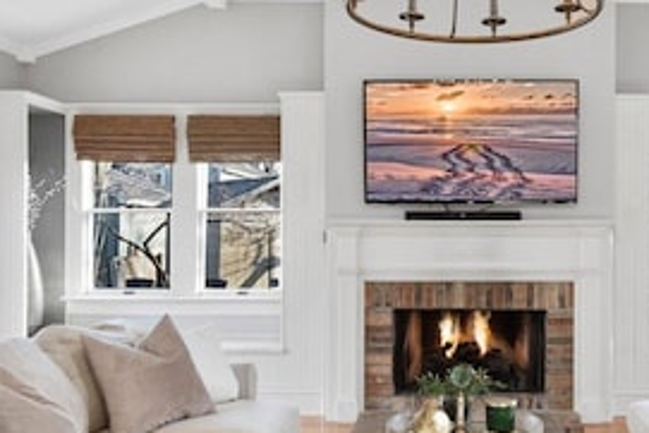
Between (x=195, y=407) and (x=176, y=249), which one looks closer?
(x=195, y=407)

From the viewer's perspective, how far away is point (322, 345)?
590cm

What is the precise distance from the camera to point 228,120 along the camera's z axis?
20.7ft

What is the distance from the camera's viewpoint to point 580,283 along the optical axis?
538 cm

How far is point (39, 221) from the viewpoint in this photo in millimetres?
6663

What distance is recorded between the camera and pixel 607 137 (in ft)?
17.7

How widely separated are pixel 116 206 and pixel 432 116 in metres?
2.51

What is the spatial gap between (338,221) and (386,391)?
1103mm

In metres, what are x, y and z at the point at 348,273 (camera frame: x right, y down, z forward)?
(0.16, 0.36, 5.57)

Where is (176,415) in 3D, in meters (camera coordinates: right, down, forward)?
(-0.57, 0.79, 3.68)

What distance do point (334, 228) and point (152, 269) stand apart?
164cm

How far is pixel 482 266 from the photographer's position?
546 centimetres

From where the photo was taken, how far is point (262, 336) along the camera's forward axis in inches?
248

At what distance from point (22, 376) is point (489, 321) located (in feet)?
10.8

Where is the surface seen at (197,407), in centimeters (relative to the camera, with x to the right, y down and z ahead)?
(-50, 79, 377)

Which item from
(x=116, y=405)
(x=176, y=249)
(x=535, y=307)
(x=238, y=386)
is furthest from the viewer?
(x=176, y=249)

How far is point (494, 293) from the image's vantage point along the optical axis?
5.45m

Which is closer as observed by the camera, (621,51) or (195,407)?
(195,407)

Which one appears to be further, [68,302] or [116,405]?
[68,302]

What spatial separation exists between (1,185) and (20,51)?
106 cm

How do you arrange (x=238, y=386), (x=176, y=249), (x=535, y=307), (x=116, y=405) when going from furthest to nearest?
(x=176, y=249) → (x=535, y=307) → (x=238, y=386) → (x=116, y=405)

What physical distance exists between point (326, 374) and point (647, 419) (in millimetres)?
2533

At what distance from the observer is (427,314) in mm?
5790
